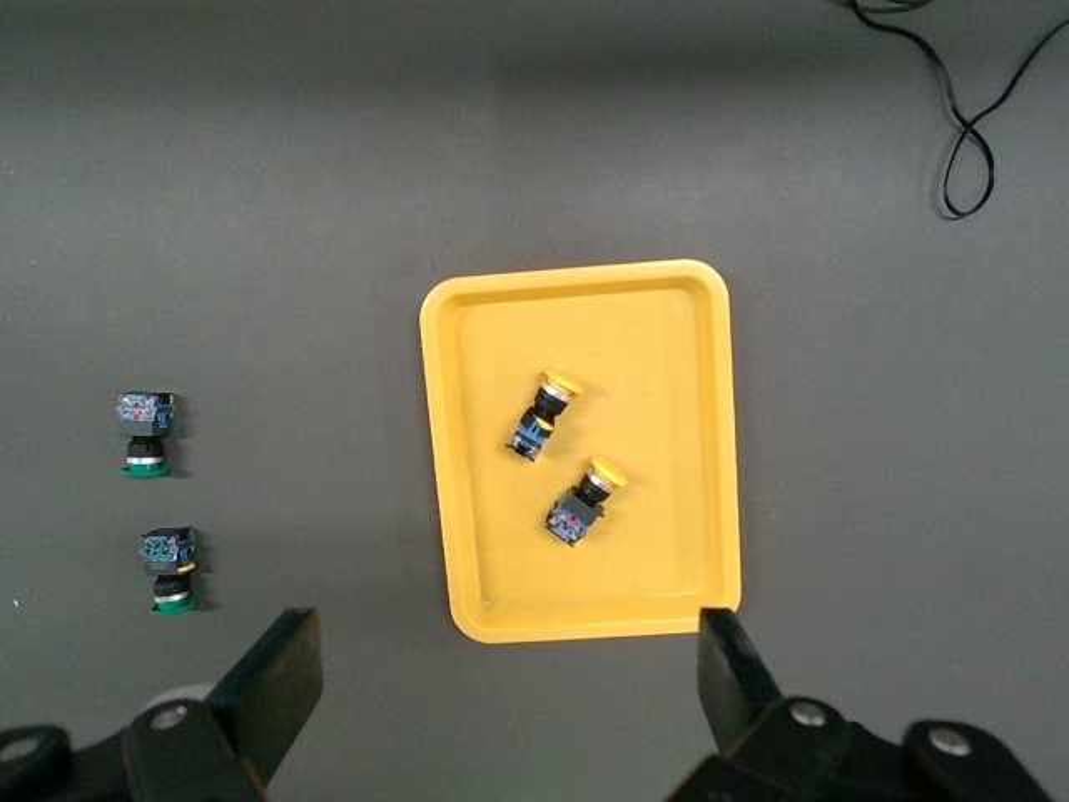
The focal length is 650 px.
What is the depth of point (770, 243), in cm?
57.0
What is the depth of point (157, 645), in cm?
65.0
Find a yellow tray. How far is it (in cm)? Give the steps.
Pixel: (640, 333)
Edges: (571, 270), (598, 635)
Apparent span = sqrt((598 - 571)^2 + (635 - 270)^2) = 366 px
Physical span ≈ 33.2 cm
Depth = focal length * physical span / apparent span = 650 * 33.2 / 366 = 59.0 cm
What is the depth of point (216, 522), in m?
0.629
